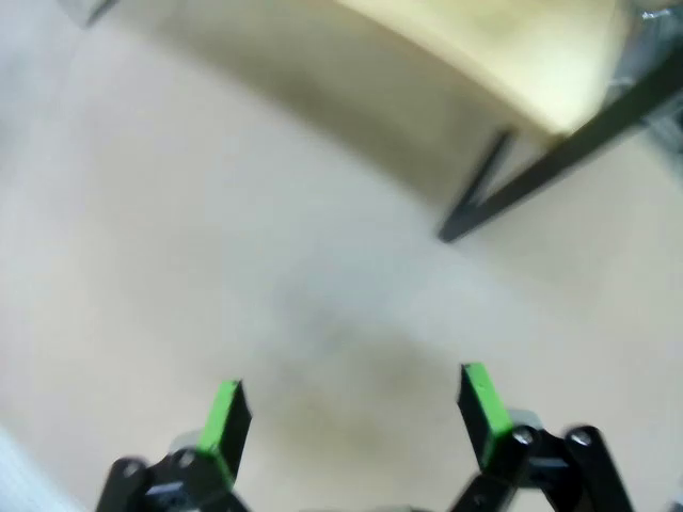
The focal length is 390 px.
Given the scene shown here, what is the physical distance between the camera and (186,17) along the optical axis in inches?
11.00

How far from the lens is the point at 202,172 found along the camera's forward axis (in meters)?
0.26

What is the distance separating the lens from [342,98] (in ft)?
0.90

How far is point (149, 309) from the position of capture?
0.25 metres

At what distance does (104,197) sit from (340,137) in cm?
19.1

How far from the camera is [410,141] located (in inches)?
10.65

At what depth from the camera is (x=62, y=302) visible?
25.1cm

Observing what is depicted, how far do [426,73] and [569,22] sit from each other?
18.3 centimetres

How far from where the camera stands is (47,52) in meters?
0.27

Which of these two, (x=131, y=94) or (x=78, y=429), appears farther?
(x=131, y=94)

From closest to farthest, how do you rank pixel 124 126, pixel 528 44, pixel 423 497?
pixel 528 44, pixel 423 497, pixel 124 126

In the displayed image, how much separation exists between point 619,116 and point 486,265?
0.572 feet

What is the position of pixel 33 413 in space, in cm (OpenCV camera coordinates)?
(-27.2, 13.2, 24.1)

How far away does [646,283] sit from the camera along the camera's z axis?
0.26 m

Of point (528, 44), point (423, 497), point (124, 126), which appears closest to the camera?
point (528, 44)

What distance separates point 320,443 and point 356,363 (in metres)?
0.06

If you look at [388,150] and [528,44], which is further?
[388,150]

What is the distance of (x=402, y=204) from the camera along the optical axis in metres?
0.27

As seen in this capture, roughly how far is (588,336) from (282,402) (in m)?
0.24

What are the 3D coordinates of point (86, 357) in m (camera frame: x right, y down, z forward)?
(-0.199, 0.073, 0.248)

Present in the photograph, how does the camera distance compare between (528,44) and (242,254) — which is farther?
(242,254)

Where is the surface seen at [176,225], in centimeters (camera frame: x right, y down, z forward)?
(-11.9, -2.8, 25.9)

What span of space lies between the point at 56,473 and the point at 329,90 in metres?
0.40
